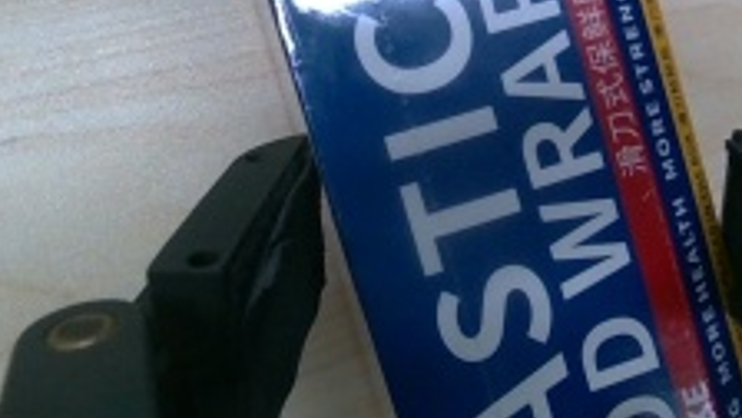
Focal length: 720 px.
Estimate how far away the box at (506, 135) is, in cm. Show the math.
Physical size ~ 3.9 cm
Edge pixels: (325, 186), (680, 87)
Size in pixels = sqrt((680 - 325)**2 + (186 - 87)**2) = 369 px
Depth = focal length * physical size / size in pixels = 720 * 3.9 / 369 = 7.6 cm
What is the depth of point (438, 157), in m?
0.073
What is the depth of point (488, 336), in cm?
7.3
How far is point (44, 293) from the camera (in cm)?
12.3
